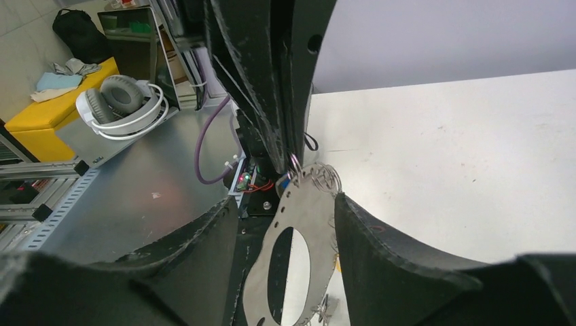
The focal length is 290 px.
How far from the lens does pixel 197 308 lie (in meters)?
0.080

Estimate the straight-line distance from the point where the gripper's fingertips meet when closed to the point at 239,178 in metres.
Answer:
0.408

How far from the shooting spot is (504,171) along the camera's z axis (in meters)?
0.445

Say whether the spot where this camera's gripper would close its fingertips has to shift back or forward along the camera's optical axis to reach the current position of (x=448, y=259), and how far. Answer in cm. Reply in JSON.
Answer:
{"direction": "back", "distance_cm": 7.8}

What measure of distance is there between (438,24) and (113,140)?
0.771 m

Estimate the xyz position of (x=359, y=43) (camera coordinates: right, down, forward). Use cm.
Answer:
(16.4, -28.1, 67.2)

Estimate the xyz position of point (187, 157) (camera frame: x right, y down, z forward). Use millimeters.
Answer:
(-215, -16, 622)

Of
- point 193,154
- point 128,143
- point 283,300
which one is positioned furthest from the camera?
point 128,143

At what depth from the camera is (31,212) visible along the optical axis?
558 millimetres

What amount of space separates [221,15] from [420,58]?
0.684 metres

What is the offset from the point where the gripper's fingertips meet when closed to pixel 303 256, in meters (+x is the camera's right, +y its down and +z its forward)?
(0.022, 0.109, 0.259)

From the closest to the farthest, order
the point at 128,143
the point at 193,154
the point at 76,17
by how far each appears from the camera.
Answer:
1. the point at 193,154
2. the point at 128,143
3. the point at 76,17

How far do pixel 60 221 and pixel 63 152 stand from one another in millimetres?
1889

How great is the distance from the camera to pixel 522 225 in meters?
0.379

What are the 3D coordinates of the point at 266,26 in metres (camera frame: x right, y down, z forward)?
(-0.009, -0.057, 0.120)

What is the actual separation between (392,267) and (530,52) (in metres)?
0.804

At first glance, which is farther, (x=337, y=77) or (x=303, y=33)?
(x=337, y=77)

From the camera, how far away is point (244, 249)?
17.03 inches

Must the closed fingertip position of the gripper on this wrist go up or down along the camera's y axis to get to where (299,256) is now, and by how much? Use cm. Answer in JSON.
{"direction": "down", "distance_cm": 10.9}

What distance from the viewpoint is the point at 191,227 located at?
0.326 feet

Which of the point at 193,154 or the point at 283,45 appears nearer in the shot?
the point at 283,45

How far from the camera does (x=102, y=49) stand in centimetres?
236.0

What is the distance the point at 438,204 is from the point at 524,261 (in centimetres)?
43.8

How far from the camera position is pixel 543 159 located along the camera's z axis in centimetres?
44.6

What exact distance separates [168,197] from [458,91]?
62.2 centimetres

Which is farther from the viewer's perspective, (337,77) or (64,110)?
(64,110)

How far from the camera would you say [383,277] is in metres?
0.071
